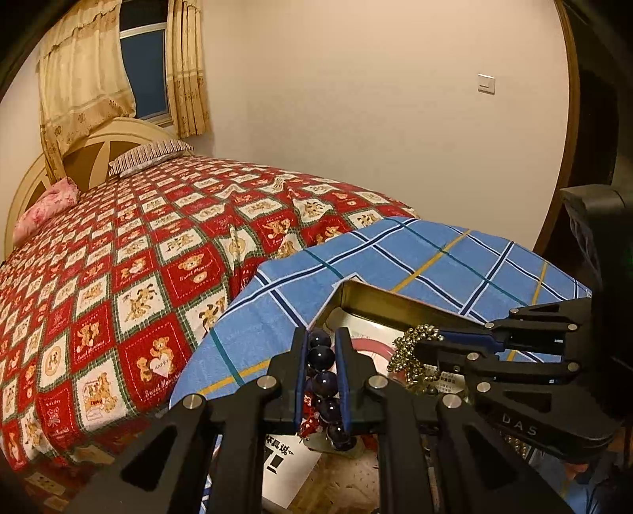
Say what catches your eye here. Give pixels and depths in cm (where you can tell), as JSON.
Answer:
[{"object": "necklace", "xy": [411, 355]}, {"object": "dark bead bracelet", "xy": [325, 386]}, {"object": "open gold tin", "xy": [379, 302], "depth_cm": 22.1}]

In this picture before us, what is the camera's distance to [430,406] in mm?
67

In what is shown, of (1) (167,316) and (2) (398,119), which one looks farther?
(2) (398,119)

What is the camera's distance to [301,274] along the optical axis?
28.0 centimetres

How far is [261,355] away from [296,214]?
271 millimetres

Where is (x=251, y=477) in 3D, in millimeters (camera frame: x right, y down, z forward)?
(-16, 48, 40)

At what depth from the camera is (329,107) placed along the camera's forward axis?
132.2cm

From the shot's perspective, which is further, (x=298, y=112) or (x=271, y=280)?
(x=298, y=112)

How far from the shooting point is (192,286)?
11.41 inches

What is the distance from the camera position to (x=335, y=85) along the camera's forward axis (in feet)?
3.92

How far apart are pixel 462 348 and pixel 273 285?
0.647 ft

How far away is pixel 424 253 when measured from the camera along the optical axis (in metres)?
0.32

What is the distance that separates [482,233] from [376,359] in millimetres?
323

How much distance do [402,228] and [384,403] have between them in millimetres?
327

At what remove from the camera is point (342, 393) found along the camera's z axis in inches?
3.12

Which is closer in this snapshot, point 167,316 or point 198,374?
point 198,374

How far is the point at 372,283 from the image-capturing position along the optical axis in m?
0.28

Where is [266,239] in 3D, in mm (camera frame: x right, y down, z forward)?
(-81, -52, 368)
